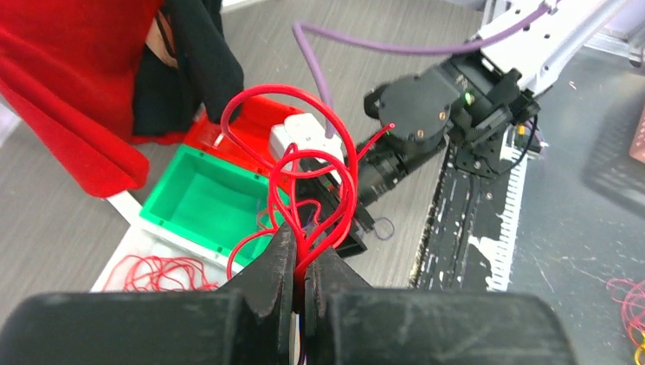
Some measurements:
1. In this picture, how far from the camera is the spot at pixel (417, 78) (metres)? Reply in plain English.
The distance between the lens and the spot at pixel (417, 78) is 0.310 m.
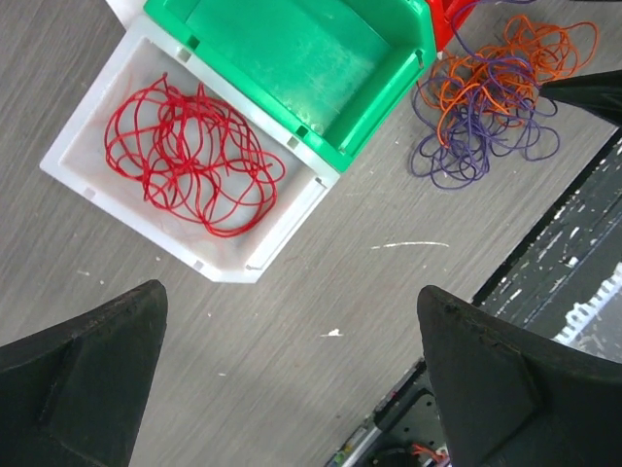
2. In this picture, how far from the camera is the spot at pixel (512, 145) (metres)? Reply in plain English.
The distance between the lens and the spot at pixel (512, 145) is 0.402 m.
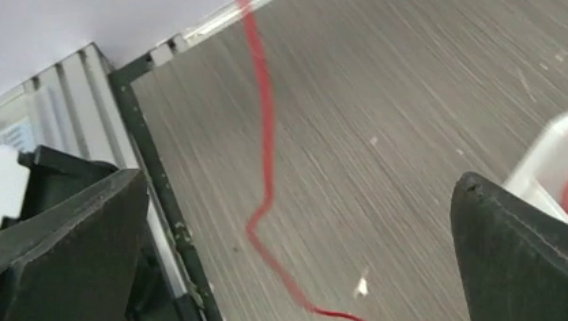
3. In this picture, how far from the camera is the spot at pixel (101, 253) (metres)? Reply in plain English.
The distance between the lens and the spot at pixel (101, 253) is 0.121 m.
